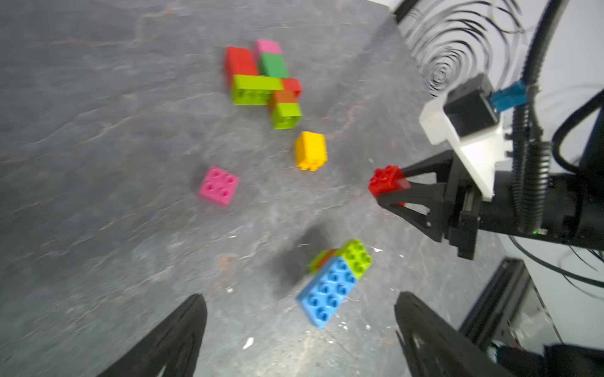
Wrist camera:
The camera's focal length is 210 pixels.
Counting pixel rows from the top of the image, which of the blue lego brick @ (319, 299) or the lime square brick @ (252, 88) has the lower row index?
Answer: the lime square brick
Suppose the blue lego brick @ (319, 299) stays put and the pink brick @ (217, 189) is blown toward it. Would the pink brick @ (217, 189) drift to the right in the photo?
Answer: yes
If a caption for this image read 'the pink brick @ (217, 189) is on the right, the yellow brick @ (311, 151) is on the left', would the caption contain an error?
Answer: yes
